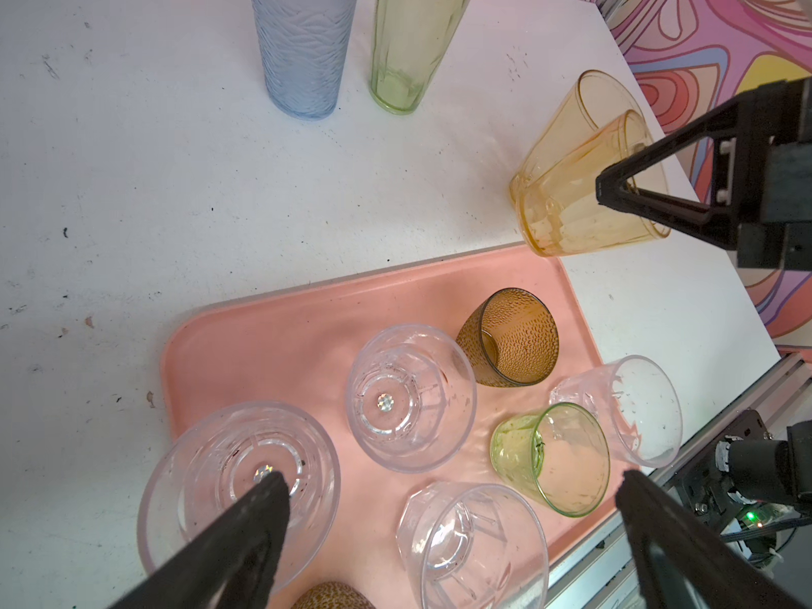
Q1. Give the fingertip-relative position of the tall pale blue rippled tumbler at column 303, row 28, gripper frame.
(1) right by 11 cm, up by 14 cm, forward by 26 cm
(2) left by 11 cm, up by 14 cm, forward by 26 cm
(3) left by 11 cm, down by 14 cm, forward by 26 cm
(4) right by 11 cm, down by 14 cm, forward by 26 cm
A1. 2

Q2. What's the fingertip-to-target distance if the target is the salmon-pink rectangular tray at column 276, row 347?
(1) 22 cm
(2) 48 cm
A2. 1

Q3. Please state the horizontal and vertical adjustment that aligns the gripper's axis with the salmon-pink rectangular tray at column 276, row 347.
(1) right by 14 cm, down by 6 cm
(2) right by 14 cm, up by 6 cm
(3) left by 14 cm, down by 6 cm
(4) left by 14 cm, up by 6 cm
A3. 3

